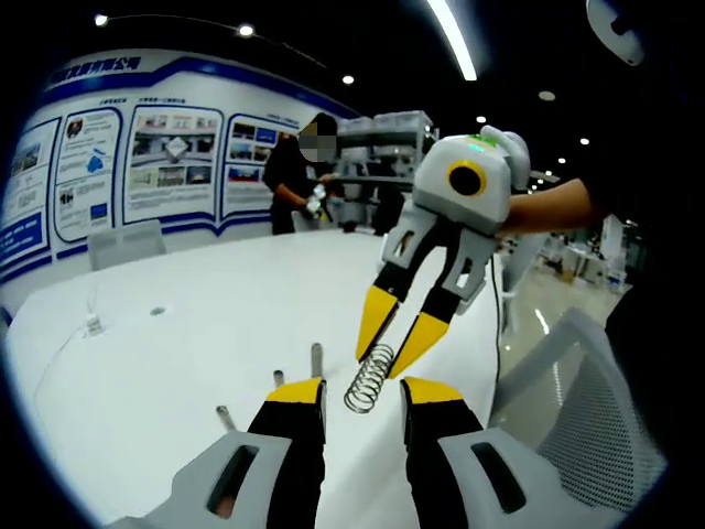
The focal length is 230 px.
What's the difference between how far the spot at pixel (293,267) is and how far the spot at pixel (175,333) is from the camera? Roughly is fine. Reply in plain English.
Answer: The spot at pixel (293,267) is farther from the camera than the spot at pixel (175,333) by 44 cm.
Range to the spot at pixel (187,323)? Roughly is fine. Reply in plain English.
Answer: The spot at pixel (187,323) lies at roughly 36 cm from the camera.
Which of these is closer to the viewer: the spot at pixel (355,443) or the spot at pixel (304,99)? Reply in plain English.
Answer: The spot at pixel (355,443) and the spot at pixel (304,99) differ in depth, and the closer of them is the spot at pixel (355,443).
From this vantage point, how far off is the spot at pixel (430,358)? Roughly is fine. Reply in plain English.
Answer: Relative to the camera, the spot at pixel (430,358) sits at a depth of 35 cm.
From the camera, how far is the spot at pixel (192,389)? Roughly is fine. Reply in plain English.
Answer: Measured from the camera, the spot at pixel (192,389) is 22 cm away.
